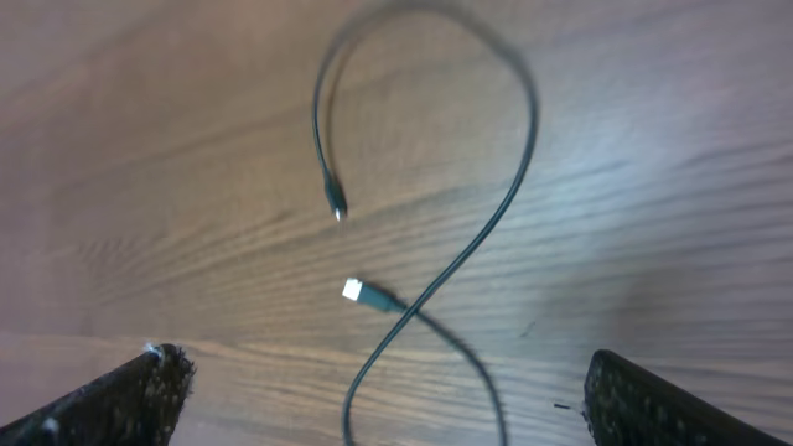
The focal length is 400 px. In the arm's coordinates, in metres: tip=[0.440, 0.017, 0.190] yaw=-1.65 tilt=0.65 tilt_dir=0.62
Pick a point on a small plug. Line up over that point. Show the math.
Small plug: at (359, 291)
Where the gripper would land: (520, 287)
Error right in the image ~ -0.116 m
Error up in the image ~ -0.008 m
Image right, in the arm's axes = (cos(yaw), sin(yaw)) = (cos(-1.65), sin(-1.65)) = (-0.079, -0.997)
Image up, in the arm's axes = (-sin(yaw), cos(yaw)) = (0.997, -0.079)
Move = error right * image right + error up * image up = -0.116 * (-0.079, -0.997) + (-0.008) * (0.997, -0.079) = (0.001, 0.116) m
Target = tip + move = (0.440, 0.017) + (0.001, 0.116) = (0.441, 0.133) m
Length of the move = sqrt(0.001**2 + 0.116**2) = 0.116 m
Lined up already (within 0.02 m)? 0.116 >= 0.02, so no
